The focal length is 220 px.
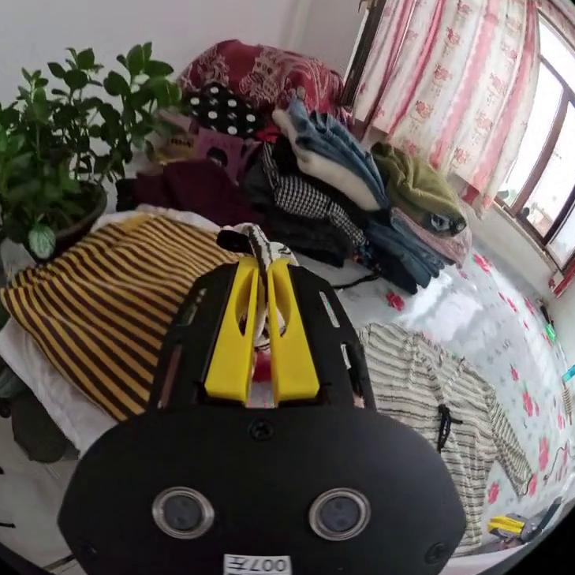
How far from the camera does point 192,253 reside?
1.042ft

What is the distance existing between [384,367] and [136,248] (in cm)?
59.3

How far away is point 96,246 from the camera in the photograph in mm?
261

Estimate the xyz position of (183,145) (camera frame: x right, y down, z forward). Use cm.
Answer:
(-42.6, -57.8, 72.5)

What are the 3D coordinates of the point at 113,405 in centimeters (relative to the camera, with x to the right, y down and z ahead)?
(-16.1, 12.1, 15.6)

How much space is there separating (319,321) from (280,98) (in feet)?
3.312

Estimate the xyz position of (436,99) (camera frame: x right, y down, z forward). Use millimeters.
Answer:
(1138, -1288, 1019)

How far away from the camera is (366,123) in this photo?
125.2cm

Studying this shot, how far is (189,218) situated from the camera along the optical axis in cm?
38.2

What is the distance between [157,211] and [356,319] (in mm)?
553

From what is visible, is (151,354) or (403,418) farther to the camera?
(403,418)

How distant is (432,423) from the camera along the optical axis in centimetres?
44.1

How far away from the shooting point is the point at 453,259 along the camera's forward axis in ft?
2.119

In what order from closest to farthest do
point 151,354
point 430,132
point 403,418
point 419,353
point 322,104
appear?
point 151,354, point 403,418, point 419,353, point 322,104, point 430,132

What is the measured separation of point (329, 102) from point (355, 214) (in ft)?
2.959

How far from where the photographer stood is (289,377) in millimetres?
69

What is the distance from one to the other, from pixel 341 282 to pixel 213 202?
441 mm

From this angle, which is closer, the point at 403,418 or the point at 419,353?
the point at 403,418

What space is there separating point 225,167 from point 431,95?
1.598 metres

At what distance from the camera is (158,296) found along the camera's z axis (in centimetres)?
25.2

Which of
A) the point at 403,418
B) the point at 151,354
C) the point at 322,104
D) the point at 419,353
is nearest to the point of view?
the point at 151,354

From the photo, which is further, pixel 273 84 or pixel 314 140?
pixel 273 84

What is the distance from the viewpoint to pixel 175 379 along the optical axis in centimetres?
6.3
